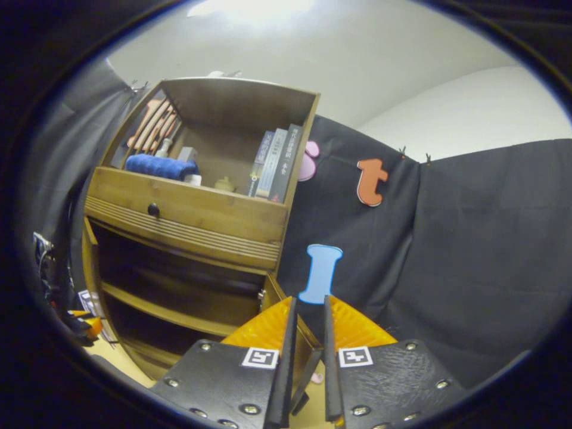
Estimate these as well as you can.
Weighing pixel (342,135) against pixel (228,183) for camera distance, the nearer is pixel (228,183).
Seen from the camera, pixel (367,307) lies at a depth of 0.667 m.
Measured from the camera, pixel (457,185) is 0.522 m away.
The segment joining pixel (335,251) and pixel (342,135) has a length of 0.604 m.
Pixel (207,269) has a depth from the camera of 0.623 m.
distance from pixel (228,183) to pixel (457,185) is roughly 0.877 m
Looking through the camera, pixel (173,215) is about 0.323 m away.
